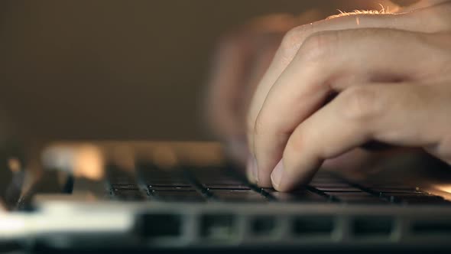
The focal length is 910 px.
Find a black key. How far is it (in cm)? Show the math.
Pixel: (297, 196)
Edge pixels: (264, 190), (329, 200)
Span in pixels = √((329 - 264)² + (200 - 190)²) = 66 px
Physical span ≈ 1.6 cm
Depth = focal length × physical span / span in pixels = 910 × 1.6 / 66 = 22.1 cm
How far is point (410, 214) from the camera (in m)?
0.20
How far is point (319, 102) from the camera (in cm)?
23.0
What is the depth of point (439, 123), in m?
0.22
